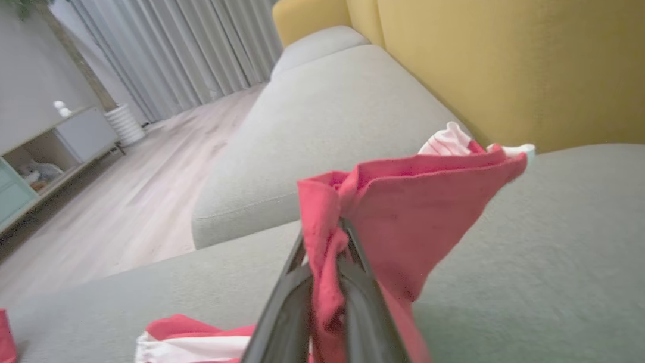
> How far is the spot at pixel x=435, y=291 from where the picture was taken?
Depth: 8.4 inches.
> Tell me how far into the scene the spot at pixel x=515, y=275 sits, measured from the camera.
Maybe 8.2 inches.
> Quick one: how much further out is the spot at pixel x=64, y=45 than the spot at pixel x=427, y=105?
The spot at pixel x=64, y=45 is 81.9 inches farther back.
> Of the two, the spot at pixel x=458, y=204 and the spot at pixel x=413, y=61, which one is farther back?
Farther: the spot at pixel x=413, y=61
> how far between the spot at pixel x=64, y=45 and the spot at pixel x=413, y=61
Approximately 128.9 inches.
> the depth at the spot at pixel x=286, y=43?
Its depth is about 102.8 inches.
